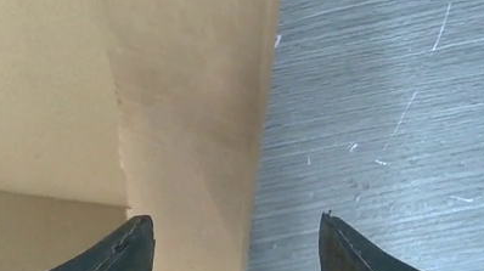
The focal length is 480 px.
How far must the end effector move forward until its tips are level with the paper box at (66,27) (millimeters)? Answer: ~125 mm
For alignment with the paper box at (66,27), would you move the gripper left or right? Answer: left
